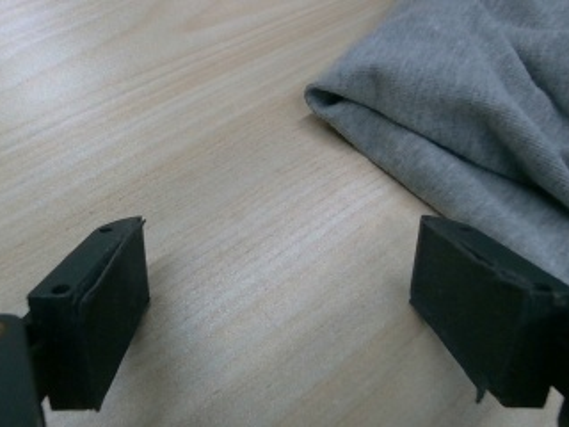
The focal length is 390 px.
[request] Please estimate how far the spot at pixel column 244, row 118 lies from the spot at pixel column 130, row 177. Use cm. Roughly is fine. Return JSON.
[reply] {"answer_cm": 4}
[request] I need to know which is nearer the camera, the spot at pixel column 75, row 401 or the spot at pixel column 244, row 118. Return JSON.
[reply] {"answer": "spot at pixel column 75, row 401"}
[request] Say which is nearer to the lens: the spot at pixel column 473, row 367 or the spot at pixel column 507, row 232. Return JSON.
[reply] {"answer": "spot at pixel column 473, row 367"}
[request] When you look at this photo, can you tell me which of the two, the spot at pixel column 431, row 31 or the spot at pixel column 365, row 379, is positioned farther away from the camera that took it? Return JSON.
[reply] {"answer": "spot at pixel column 431, row 31"}
